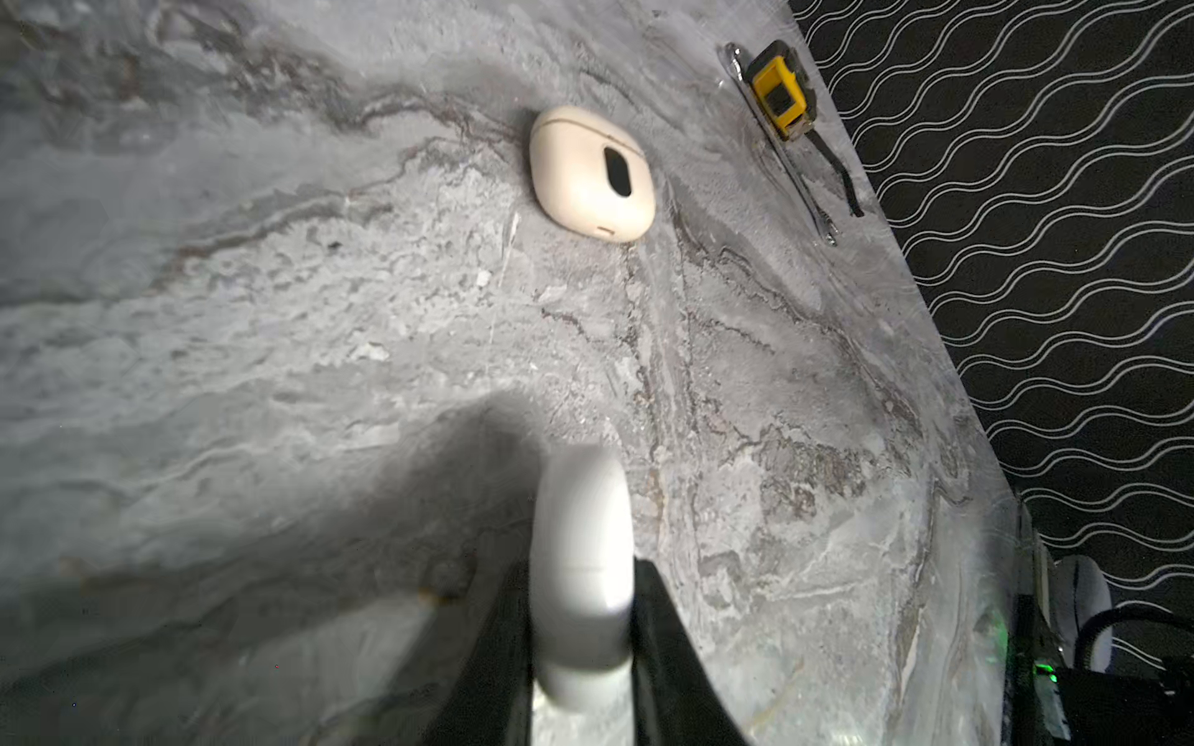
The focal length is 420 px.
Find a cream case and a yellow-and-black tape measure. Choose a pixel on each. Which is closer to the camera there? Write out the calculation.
Cream case: pixel (590, 175), depth ≈ 14.8 cm
Yellow-and-black tape measure: pixel (778, 91), depth ≈ 34.7 cm
Depths: 14.8 < 34.7
Closer: cream case
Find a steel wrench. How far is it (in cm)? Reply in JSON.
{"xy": [783, 148], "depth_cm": 36.7}
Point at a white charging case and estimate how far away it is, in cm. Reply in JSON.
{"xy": [580, 554], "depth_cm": 7.6}
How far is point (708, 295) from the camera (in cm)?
21.6
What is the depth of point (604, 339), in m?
0.159
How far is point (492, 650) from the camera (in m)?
0.063
